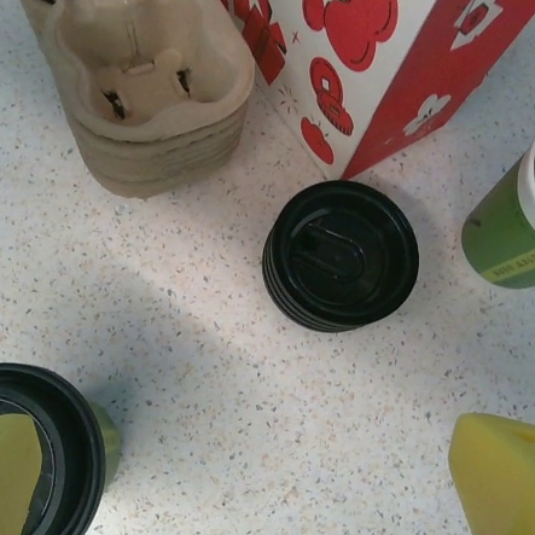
Question: If you're looking at the black lid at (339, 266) in the image and want to look at the cup next, which way do you shift your gaze, left or right?
Answer: right

Question: A tight bounding box around the black lid must grow to also include the cup. Which side edge has to be pushed outward, the left or right one?
Answer: right

